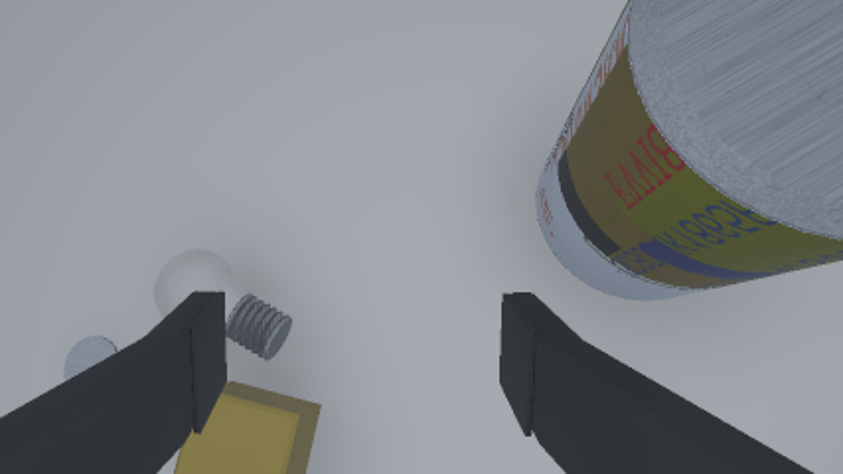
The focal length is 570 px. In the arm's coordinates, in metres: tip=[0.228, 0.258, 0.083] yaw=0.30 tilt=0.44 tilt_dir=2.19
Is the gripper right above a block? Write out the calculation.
Block: pixel (247, 459)
Going straight down, the gripper lands at: (387, 339)
Gap right in the image ≈ -0.038 m
Gap up in the image ≈ -0.034 m
Image right, in the arm's axes = (cos(yaw), sin(yaw)) = (cos(0.30), sin(0.30)) = (0.955, 0.296)
Image up, in the arm's axes = (-sin(yaw), cos(yaw)) = (-0.296, 0.955)
Move = gap right × image right + gap up × image up = -0.038 × (0.955, 0.296) + (-0.034) × (-0.296, 0.955) = (-0.026, -0.044) m
Target = tip + move = (0.228, 0.258) + (-0.026, -0.044) = (0.202, 0.214) m
Distance to move = √((-0.026)² + (-0.044)²) = 0.051 m
Lined up (within 0.02 m)? 0.051 ≥ 0.02, so no
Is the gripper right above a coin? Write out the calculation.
Coin: pixel (87, 354)
Going straight down, the gripper lands at: (387, 339)
Gap right in the image ≈ -0.114 m
Gap up in the image ≈ -0.006 m
Image right, in the arm's axes = (cos(yaw), sin(yaw)) = (cos(0.30), sin(0.30)) = (0.955, 0.296)
Image up, in the arm's axes = (-sin(yaw), cos(yaw)) = (-0.296, 0.955)
Move = gap right × image right + gap up × image up = -0.114 × (0.955, 0.296) + (-0.006) × (-0.296, 0.955) = (-0.107, -0.039) m
Target = tip + move = (0.228, 0.258) + (-0.107, -0.039) = (0.121, 0.219) m
Distance to move = √((-0.107)² + (-0.039)²) = 0.114 m
Lined up (within 0.02 m)? 0.114 ≥ 0.02, so no
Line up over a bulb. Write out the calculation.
Bulb: pixel (239, 303)
Going straight down, the gripper lands at: (387, 339)
Gap right in the image ≈ -0.048 m
Gap up in the image ≈ 0.012 m
Image right, in the arm's axes = (cos(yaw), sin(yaw)) = (cos(0.30), sin(0.30)) = (0.955, 0.296)
Image up, in the arm's axes = (-sin(yaw), cos(yaw)) = (-0.296, 0.955)
Move = gap right × image right + gap up × image up = -0.048 × (0.955, 0.296) + 0.012 × (-0.296, 0.955) = (-0.049, -0.003) m
Target = tip + move = (0.228, 0.258) + (-0.049, -0.003) = (0.179, 0.255) m
Distance to move = √((-0.049)² + (-0.003)²) = 0.049 m
Lined up to begin with (within 0.02 m)? 0.049 ≥ 0.02, so no
